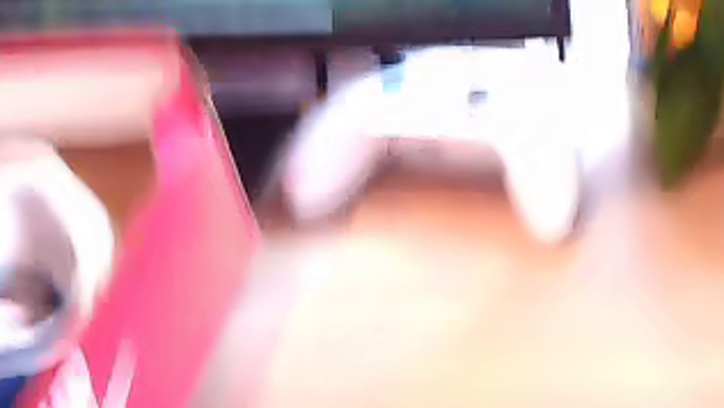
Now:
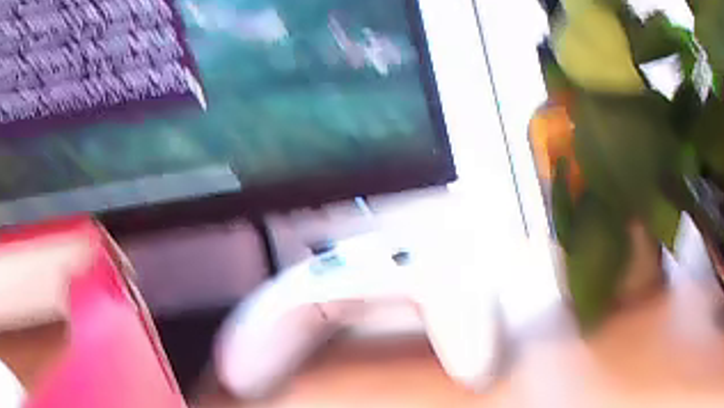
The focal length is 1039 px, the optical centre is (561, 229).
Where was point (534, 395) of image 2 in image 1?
[611, 258]
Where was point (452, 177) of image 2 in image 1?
[562, 42]
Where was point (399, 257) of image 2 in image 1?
[476, 96]
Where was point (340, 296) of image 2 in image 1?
[415, 133]
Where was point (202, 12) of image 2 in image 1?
out of view
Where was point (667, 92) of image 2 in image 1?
out of view
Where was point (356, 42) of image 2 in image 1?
out of view
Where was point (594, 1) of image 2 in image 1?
out of view
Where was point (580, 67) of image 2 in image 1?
out of view
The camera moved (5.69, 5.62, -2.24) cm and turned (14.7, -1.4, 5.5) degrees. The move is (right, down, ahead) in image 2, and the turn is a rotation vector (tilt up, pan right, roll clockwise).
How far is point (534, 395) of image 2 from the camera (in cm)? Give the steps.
In image 1: (611, 258)
Lens distortion: small
With the camera's turn undone = (611, 258) rotated by (-14.7, 1.4, -5.5) degrees = (655, 526)
Shift in y = 526 - 395 = 131 px
Pixels from centre = 526 - 229 = 297 px
Depth = (focal length * move down - pixels from centre * move ahead) / shift = (1039 * 5.62 - 297 * (-2.24)) / 131 = (5839.18 - (-665.28)) / 131 = 6504.46 / 131 = 49.7 cm
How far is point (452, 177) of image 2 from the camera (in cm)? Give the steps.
In image 1: (562, 42)
Lens distortion: small
With the camera's turn undone = (562, 42) rotated by (-14.7, 1.4, -5.5) degrees = (582, 310)
Shift in y = 310 - 177 = 133 px
Pixels from centre = 310 - 229 = 81 px
Depth = (focal length * move down - pixels from centre * move ahead) / shift = (1039 * 5.62 - 81 * (-2.24)) / 133 = (5839.18 - (-181.44)) / 133 = 6020.62 / 133 = 45.3 cm
